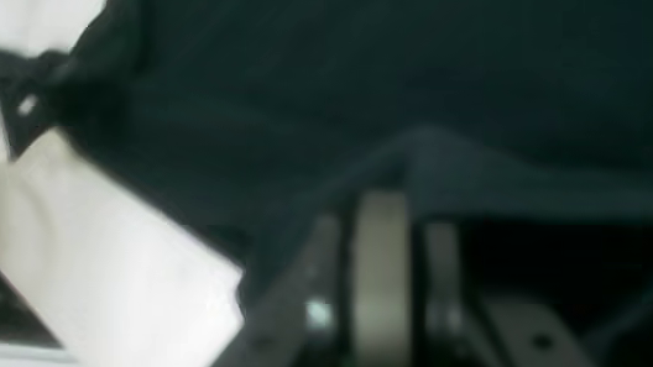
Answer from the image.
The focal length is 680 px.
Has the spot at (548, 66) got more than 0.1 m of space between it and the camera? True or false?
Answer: True.
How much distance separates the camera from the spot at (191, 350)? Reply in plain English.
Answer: The camera sees the spot at (191, 350) at a depth of 0.374 m.
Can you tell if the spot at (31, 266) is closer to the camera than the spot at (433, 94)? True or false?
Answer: False.
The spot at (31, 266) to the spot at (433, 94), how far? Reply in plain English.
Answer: distance from the spot at (31, 266) to the spot at (433, 94) is roughly 0.447 m
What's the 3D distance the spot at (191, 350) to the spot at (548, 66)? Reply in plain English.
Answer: A string stretched from the spot at (191, 350) to the spot at (548, 66) would measure 0.244 m.
